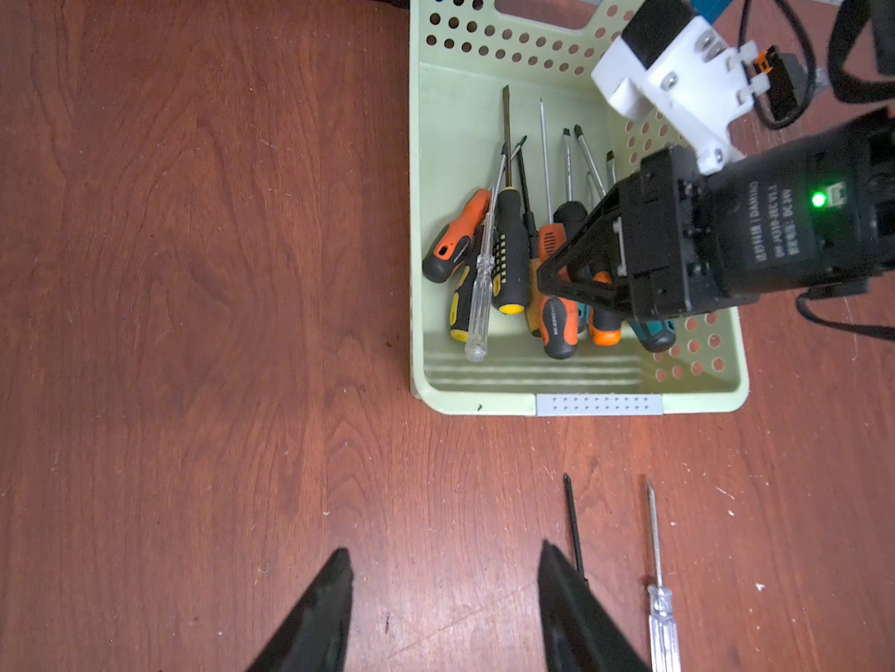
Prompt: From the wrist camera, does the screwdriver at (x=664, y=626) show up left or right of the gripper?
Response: Right.

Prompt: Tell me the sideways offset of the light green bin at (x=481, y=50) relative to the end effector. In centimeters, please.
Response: 2.7cm to the right.

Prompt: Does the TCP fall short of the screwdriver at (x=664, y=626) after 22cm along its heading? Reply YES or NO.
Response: NO.

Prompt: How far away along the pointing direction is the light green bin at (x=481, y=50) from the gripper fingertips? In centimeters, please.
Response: About 33.4cm.

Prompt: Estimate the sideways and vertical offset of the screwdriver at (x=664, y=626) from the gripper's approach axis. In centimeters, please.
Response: 15.5cm to the right and 20.7cm down.

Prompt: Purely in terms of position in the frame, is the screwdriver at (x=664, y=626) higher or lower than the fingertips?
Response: Lower.

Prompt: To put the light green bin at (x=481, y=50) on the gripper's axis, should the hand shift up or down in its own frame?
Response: Up.

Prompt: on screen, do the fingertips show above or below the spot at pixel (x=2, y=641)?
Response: Above.

